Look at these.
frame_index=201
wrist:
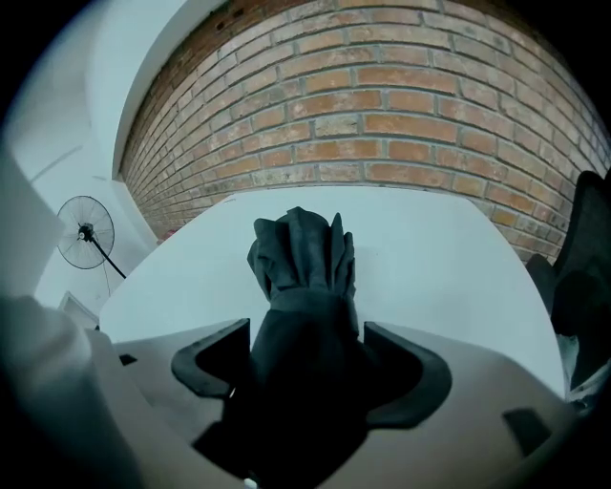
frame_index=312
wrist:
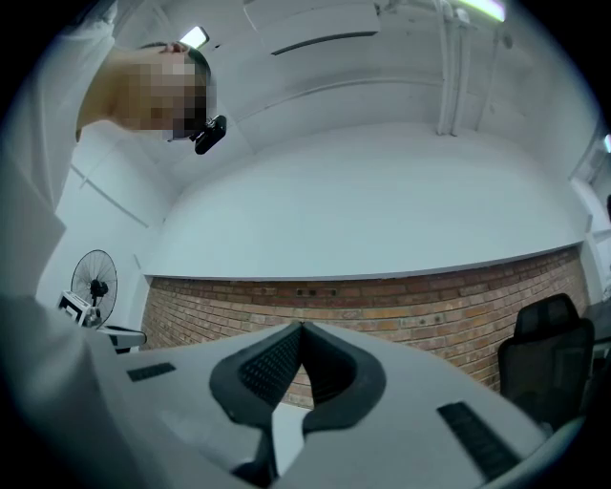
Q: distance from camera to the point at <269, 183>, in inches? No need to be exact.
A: 46
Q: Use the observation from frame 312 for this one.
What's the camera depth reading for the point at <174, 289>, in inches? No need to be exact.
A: 47
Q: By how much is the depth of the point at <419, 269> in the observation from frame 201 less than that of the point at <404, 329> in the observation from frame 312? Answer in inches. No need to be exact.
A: 16
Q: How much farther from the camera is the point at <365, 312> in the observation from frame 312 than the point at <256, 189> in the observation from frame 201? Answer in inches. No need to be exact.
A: 6
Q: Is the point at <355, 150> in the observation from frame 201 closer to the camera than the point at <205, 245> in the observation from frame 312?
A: Yes
